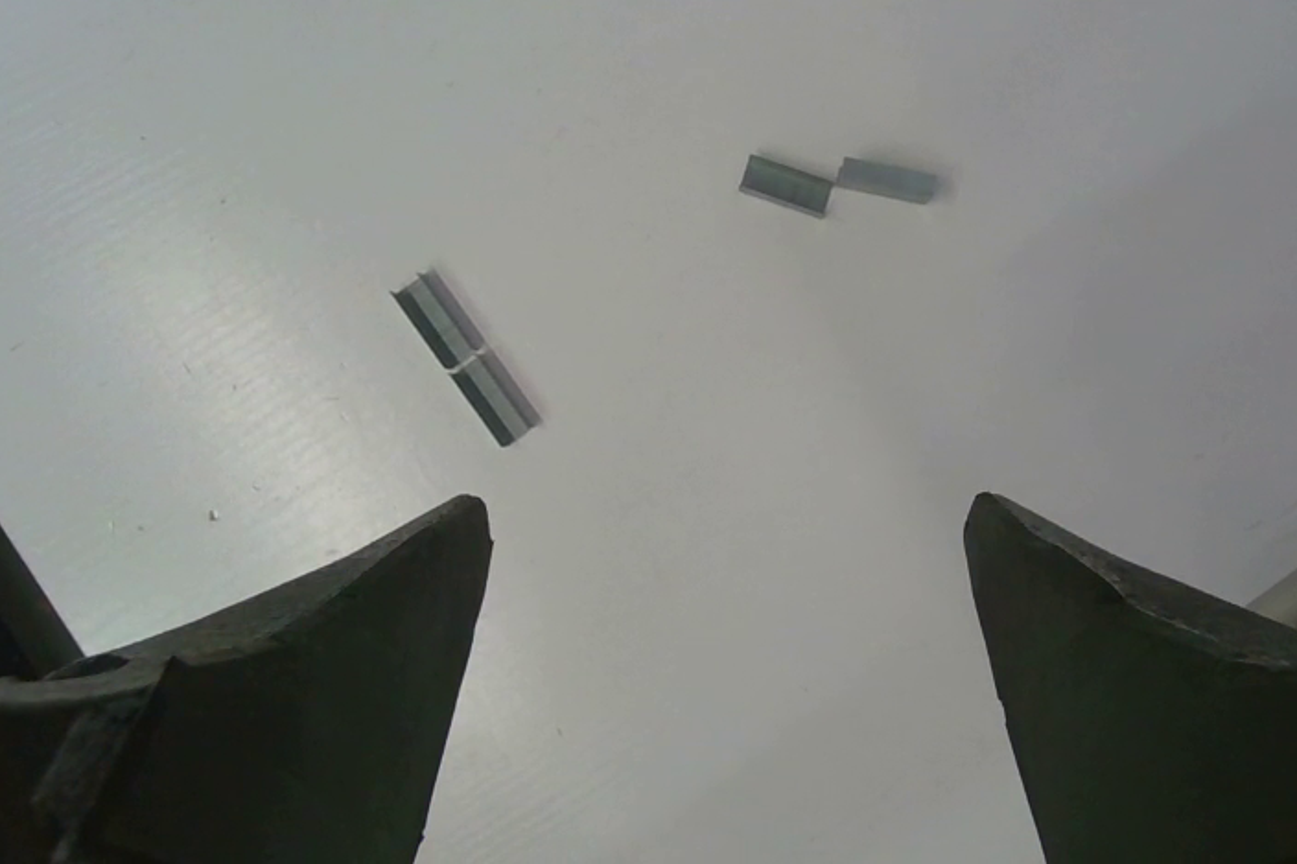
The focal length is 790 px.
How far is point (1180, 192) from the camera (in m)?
0.301
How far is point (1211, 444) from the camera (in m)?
0.304
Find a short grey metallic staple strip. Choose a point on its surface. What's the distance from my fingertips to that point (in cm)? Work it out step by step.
Where the fingertips would meet: pixel (726, 513), depth ≈ 14.9 cm
Short grey metallic staple strip: pixel (776, 183), depth ≈ 29.6 cm
Forward = object depth − fingertip depth = 29.6 − 14.9 = 14.7 cm
Right of the fingertips ≈ 1.7 cm
Down from the fingertips ≈ -10.7 cm
Total distance = √(forward² + right² + down²) = √(14.7² + 1.7² + (-10.7)²) = 18.3 cm
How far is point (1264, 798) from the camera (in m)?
0.067
